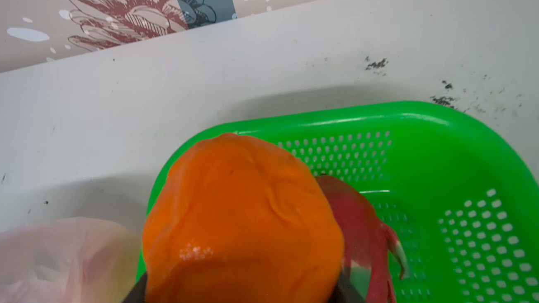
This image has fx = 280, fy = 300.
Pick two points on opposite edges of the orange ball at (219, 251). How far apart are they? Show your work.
Real size ~ 6.0 cm
Edges: (142, 237), (339, 273)
Apparent size = sqrt((339 - 142)**2 + (273 - 237)**2) = 200 px
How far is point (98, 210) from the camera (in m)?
0.34
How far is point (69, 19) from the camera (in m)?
0.47
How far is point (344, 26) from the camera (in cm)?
40.1
